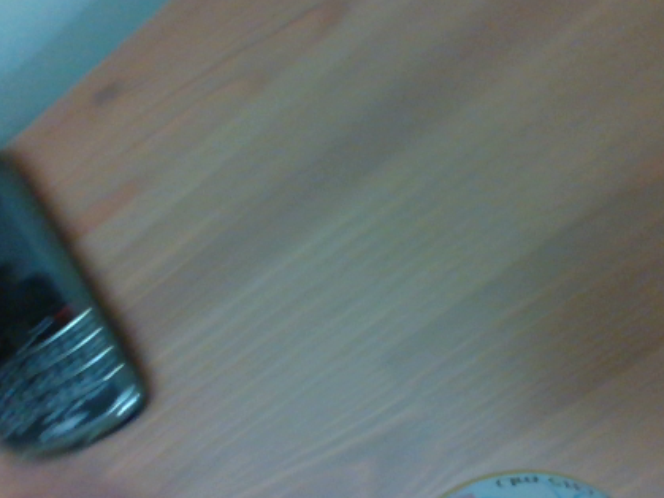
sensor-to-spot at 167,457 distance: 35.4 centimetres
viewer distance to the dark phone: 37.1 centimetres
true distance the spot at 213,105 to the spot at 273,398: 10.8 centimetres
